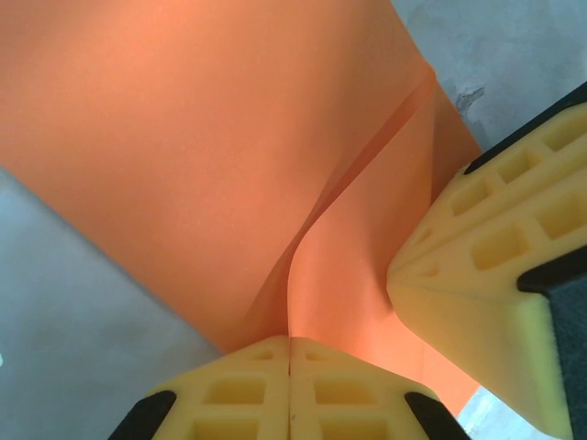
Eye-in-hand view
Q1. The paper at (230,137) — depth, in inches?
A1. 3.3 inches

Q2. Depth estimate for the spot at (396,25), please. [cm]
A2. 9.8 centimetres

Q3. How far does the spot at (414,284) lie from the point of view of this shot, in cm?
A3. 8.1 centimetres

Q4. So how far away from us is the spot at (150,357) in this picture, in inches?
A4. 3.3 inches

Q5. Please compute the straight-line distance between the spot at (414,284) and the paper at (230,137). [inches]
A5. 2.1 inches

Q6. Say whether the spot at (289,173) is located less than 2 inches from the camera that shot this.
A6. no

